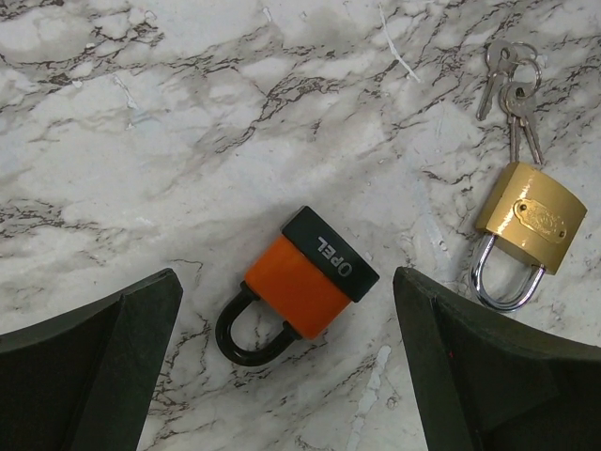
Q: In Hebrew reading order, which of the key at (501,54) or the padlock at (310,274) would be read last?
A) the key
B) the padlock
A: B)
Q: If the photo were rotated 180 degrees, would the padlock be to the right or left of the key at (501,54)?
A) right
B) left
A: A)
